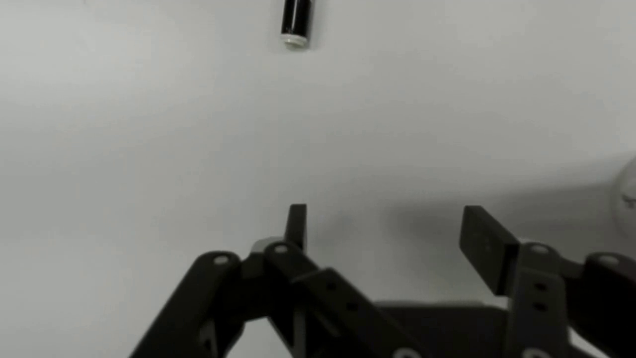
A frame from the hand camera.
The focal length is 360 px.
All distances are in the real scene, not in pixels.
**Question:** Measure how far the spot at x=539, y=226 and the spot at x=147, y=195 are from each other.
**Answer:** Best guess: 10.3 inches.

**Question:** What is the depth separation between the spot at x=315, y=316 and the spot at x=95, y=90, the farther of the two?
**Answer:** 6.2 inches more distance.

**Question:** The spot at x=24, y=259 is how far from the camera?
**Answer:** Estimated at 11.1 inches.

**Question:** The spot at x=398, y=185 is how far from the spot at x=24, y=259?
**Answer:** I'd say 11.3 inches.

